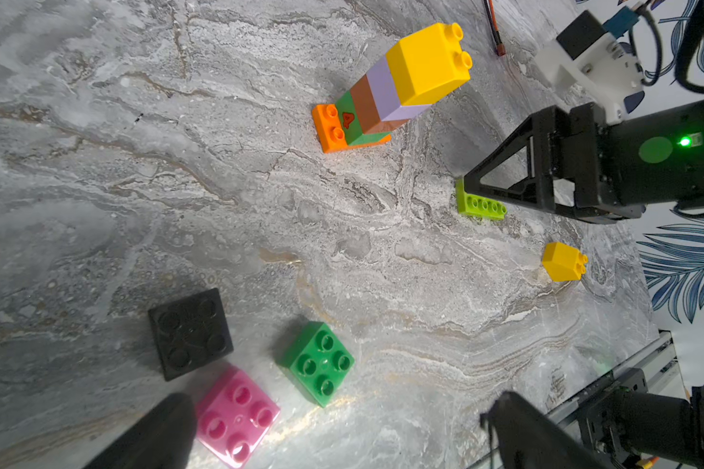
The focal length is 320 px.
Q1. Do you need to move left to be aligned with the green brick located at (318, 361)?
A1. yep

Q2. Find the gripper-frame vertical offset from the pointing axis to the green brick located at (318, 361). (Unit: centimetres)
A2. 6.0 cm down

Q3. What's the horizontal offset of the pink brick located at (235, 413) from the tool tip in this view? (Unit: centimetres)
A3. 5.4 cm left

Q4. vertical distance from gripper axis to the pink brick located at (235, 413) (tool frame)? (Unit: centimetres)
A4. 6.0 cm down

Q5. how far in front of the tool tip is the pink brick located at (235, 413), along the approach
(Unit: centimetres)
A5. 4.1 cm

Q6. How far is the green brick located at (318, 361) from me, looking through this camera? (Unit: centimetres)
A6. 18.6 cm

